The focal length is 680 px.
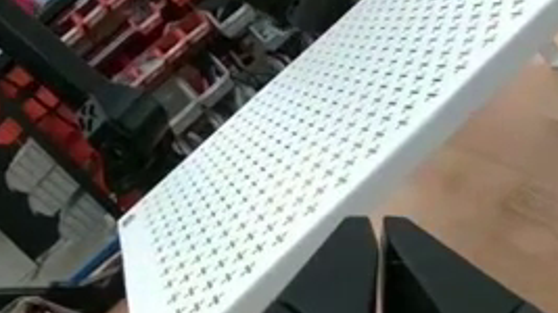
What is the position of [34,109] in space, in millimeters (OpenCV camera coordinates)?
(-962, -187, 2703)

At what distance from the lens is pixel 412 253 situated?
90mm

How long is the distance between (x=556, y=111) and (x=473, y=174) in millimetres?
71

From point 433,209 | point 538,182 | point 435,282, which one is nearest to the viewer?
point 435,282

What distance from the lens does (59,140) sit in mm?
2718

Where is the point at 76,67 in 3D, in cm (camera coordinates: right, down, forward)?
(-21.4, -9.4, 72.2)

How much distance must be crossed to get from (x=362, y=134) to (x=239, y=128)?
15.3 centimetres

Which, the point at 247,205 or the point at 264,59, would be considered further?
the point at 264,59

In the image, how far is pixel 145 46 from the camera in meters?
2.408

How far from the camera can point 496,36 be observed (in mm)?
263

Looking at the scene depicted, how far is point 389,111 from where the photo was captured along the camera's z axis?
10.98 inches

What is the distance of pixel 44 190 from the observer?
2785 millimetres

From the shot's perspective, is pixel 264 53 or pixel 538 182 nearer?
pixel 538 182

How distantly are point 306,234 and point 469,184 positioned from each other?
248 mm

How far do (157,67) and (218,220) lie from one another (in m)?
2.105

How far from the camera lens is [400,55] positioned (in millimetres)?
324

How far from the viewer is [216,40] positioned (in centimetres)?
240.1

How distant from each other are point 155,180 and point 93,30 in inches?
67.87

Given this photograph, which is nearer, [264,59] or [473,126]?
[473,126]

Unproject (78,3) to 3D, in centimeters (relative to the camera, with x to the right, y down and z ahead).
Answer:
(-67.8, -52.1, 230.0)

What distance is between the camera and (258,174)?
33.2cm

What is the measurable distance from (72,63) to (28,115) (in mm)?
2147

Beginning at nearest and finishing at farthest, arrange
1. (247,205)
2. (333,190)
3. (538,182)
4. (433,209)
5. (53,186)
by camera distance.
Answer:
(333,190) → (247,205) → (538,182) → (433,209) → (53,186)
